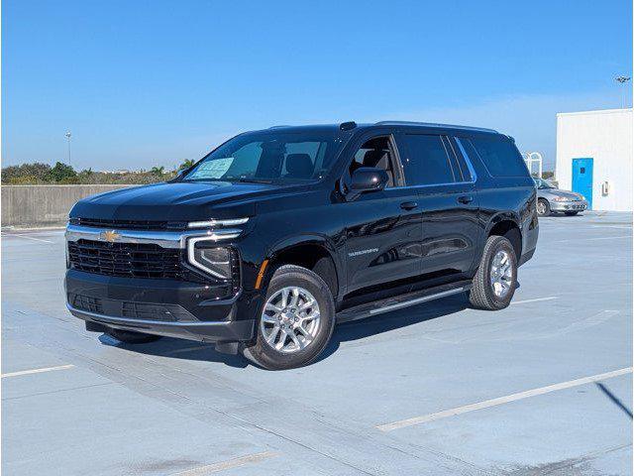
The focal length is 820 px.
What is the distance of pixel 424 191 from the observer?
309 inches

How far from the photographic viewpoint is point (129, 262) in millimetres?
6180

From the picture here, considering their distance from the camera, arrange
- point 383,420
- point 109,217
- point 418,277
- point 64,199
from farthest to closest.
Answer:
point 64,199, point 418,277, point 109,217, point 383,420

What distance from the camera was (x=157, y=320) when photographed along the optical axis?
6.05 metres

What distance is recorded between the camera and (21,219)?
27422 mm

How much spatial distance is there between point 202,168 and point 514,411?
4.05m

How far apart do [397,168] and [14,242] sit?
1468 centimetres

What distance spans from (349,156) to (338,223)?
2.45 feet

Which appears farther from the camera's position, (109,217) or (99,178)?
(99,178)

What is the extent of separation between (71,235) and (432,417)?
3352 mm

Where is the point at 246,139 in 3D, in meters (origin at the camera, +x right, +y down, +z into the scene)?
(-0.70, -0.98, 8.16)

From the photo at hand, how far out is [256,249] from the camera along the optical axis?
605cm

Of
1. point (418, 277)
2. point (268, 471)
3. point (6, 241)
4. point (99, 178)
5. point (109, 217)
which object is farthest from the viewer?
point (99, 178)

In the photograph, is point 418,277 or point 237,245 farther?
point 418,277

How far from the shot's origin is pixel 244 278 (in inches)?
236

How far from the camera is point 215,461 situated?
14.5ft

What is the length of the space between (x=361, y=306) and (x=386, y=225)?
760 mm

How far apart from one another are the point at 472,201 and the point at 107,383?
14.1 feet

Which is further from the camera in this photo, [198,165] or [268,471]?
[198,165]

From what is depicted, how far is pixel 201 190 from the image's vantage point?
21.5ft

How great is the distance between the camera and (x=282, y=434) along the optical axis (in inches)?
192

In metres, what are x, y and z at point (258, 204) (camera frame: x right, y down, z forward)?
(-0.44, -0.25, 6.18)

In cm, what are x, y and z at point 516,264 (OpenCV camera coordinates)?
(232, 31, 957)
